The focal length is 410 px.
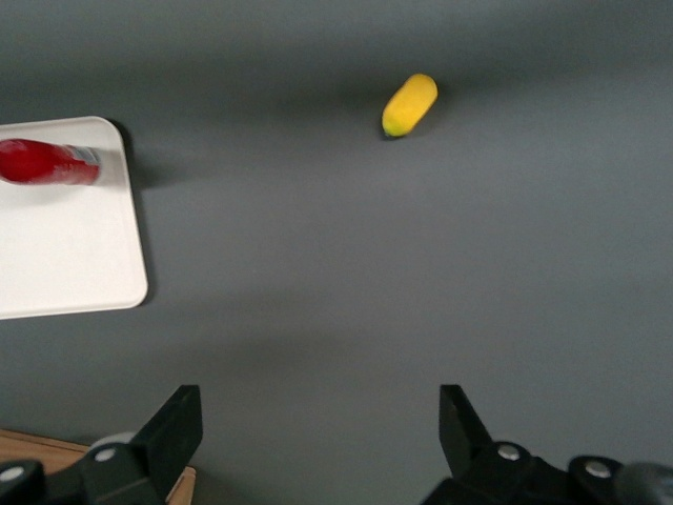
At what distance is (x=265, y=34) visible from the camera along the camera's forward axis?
1.734ft

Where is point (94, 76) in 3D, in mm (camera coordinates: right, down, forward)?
(-332, -237, 539)

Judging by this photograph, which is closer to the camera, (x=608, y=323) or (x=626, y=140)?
(x=626, y=140)

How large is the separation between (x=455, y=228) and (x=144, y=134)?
1.474ft

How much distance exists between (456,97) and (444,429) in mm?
503

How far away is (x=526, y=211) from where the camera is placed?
56.5 cm

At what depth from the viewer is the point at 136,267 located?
1.905 feet

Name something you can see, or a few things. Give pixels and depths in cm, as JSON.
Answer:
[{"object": "coke bottle", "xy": [47, 162], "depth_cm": 44.1}, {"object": "tray", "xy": [74, 264], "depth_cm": 58.1}]

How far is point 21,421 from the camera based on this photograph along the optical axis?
24.58 inches

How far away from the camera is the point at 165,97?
1.780 feet

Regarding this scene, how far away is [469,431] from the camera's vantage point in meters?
0.105

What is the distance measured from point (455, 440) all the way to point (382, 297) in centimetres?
47.5

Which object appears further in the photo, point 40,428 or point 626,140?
point 40,428

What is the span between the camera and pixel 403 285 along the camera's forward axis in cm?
58.3

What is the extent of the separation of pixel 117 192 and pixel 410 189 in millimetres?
409

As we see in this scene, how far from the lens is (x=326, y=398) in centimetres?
61.3

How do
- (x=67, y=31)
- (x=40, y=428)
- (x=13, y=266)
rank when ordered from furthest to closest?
(x=40, y=428)
(x=13, y=266)
(x=67, y=31)

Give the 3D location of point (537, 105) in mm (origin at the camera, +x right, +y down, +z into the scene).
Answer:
(264, -198, 541)
